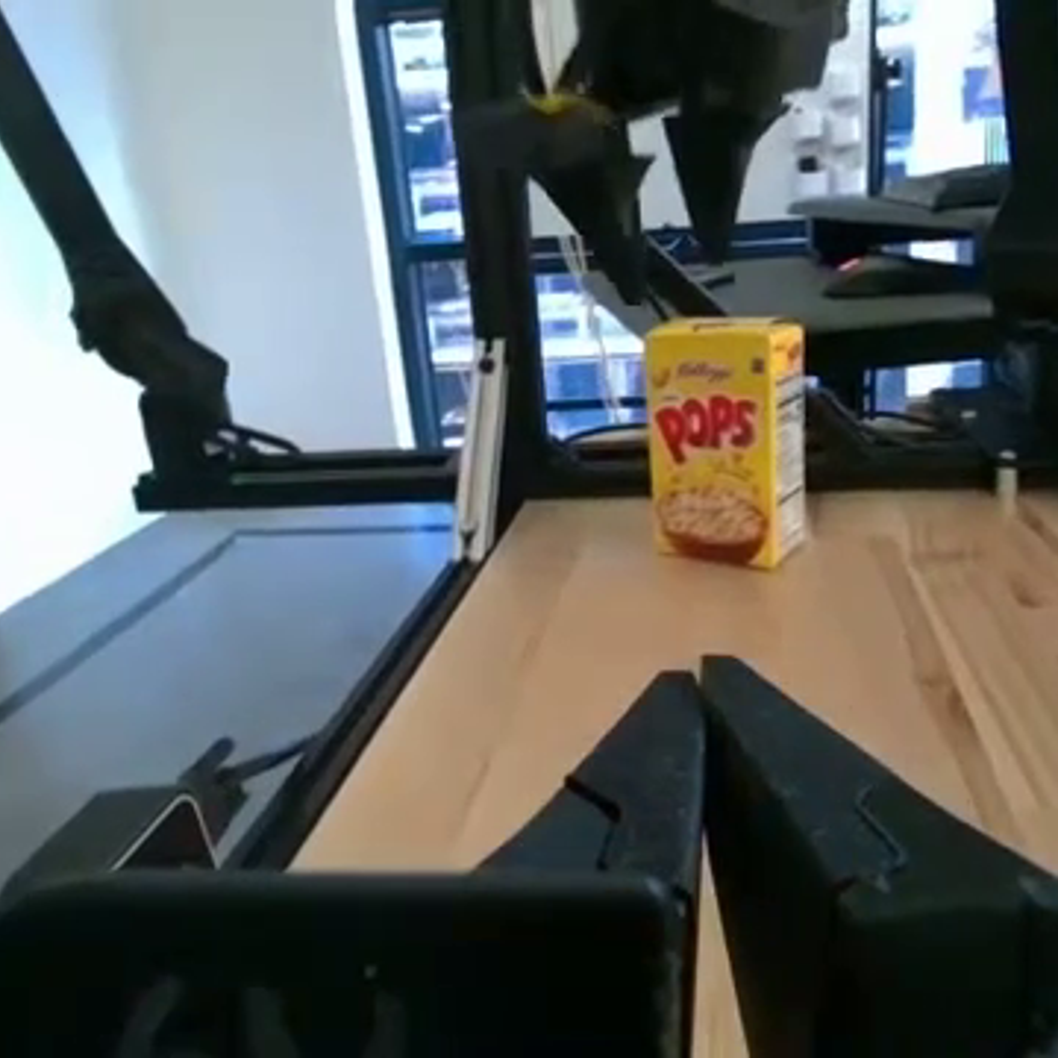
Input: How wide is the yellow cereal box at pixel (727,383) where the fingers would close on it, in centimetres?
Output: 8.1cm
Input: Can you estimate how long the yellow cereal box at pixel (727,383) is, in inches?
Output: 5.0in
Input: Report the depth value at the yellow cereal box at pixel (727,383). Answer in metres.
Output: 0.482m
